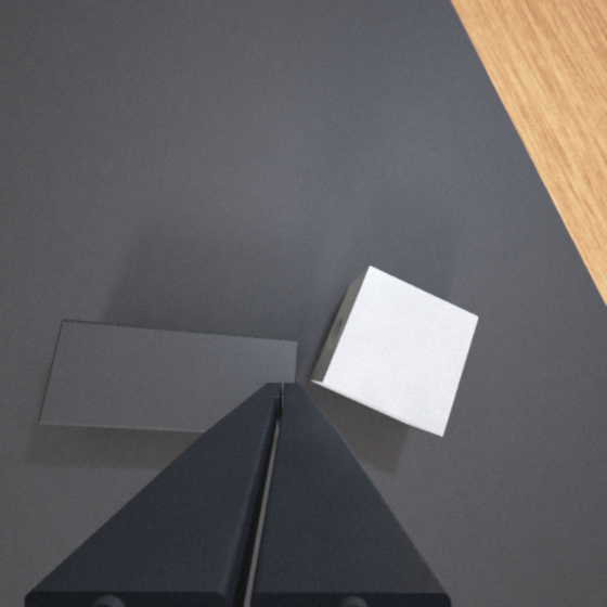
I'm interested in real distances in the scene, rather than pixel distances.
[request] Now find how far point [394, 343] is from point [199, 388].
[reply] 0.115 m
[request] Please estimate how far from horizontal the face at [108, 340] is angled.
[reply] 0 deg
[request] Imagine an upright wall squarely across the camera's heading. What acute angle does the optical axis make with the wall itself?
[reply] 14 deg
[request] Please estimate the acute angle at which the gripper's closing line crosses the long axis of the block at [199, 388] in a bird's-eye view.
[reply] 4 deg
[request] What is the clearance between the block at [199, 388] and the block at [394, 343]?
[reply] 0.014 m
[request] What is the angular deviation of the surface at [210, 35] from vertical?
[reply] 90 deg
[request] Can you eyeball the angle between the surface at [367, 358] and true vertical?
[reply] 90 deg
